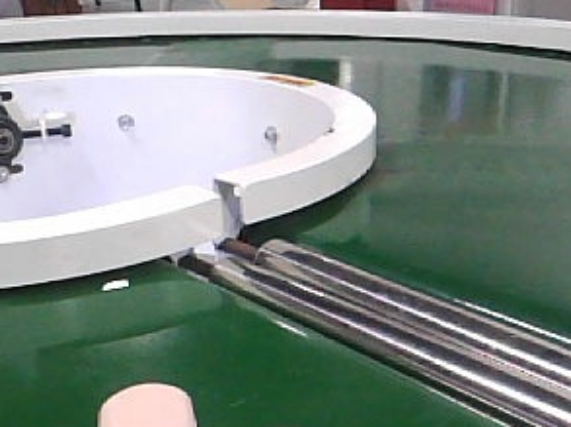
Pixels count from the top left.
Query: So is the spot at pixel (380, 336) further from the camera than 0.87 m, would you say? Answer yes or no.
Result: no
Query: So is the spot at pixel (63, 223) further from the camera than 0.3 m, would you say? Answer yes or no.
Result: yes
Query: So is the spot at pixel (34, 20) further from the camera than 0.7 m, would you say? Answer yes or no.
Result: yes
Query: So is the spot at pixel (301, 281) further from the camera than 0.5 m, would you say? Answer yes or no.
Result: yes
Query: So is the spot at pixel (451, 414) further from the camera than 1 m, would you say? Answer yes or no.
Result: no
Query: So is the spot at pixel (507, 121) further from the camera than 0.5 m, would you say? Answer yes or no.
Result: yes
